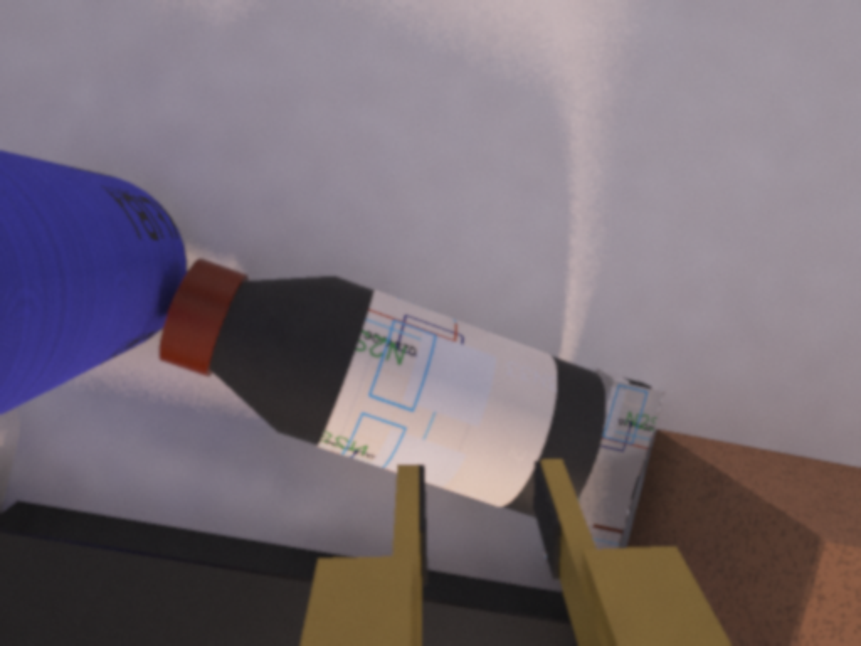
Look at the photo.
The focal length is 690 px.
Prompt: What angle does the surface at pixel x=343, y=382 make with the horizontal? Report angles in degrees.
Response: 2

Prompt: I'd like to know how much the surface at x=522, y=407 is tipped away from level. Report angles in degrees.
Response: 23

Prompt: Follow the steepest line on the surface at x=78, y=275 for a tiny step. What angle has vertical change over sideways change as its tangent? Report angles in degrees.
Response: 90

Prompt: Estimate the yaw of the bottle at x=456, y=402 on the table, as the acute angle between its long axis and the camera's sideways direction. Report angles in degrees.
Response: 21

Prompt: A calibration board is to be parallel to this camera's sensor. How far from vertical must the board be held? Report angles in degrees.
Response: 81

